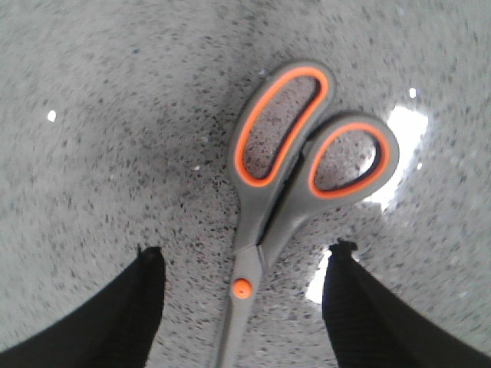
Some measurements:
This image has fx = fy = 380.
### Align with the scissors: left or right?
Compared with the jaws, the scissors is off to the right.

### I need the approach-axis distance from the fingertips to the scissors.
To be level with the scissors, the gripper must still advance 77 millimetres.

